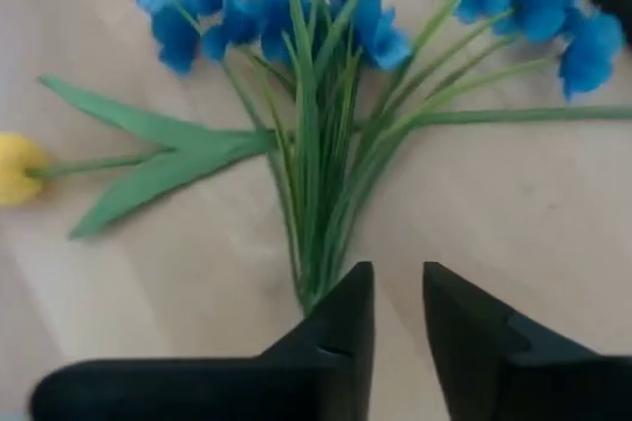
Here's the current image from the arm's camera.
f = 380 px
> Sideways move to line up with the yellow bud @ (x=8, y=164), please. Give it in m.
left by 0.163
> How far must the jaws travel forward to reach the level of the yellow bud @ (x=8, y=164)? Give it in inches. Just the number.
2.5
